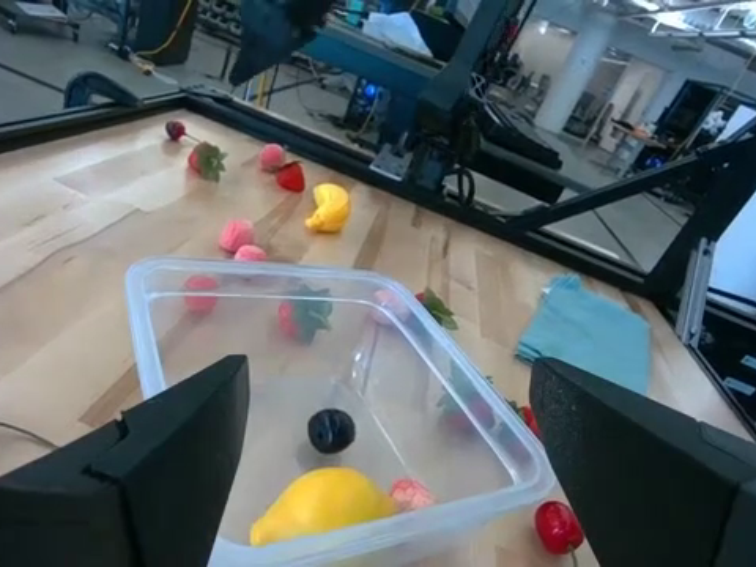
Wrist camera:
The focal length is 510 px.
the dark berry at pixel 329,426 how wide
Tell me briefly.
2.7cm, roughly.
For this image, determine the depth of the small yellow banana at pixel 329,218. Answer in a sentence.
I'd say 54.0cm.
What's nearer the camera in this picture, the dark berry at pixel 329,426 or the yellow round fruit? Answer in a sentence.
The nearer one is the yellow round fruit.
